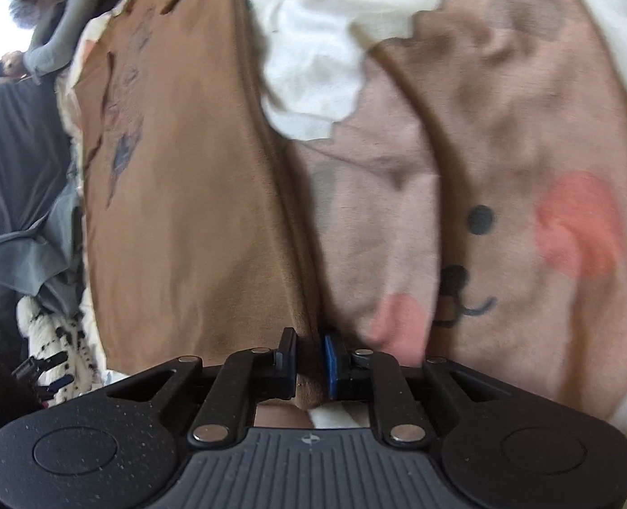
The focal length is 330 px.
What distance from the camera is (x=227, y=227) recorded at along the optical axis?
18.3cm

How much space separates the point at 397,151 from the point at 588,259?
0.078 m

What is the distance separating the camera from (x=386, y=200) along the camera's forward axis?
5.16 inches

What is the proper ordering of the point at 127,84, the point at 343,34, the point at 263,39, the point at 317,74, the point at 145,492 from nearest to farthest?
the point at 145,492 < the point at 343,34 < the point at 317,74 < the point at 263,39 < the point at 127,84

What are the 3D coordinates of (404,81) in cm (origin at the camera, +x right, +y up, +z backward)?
(3.5, 6.6, -11.2)

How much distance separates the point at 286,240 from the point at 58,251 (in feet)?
2.244

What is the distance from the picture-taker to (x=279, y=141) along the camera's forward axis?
0.164m

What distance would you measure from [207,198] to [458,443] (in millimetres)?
184

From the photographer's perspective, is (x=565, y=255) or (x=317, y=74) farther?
(x=317, y=74)

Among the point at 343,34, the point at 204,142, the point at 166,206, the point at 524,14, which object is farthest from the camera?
the point at 166,206

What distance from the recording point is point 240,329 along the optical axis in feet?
0.593

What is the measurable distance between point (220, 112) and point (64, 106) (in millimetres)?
781

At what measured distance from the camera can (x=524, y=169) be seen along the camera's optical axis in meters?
0.094

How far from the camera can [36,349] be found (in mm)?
548

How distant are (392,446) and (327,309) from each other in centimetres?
9.6

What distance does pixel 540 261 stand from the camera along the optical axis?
0.094m

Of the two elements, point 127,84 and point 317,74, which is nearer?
point 317,74

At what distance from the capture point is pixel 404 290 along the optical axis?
0.127 meters

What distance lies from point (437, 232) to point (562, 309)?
0.053 m

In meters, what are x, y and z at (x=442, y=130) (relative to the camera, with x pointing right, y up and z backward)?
(0.047, 0.045, -0.110)

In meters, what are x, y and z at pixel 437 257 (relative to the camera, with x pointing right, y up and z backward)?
(0.045, -0.001, -0.116)

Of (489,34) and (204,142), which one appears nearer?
(489,34)

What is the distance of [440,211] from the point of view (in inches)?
4.59
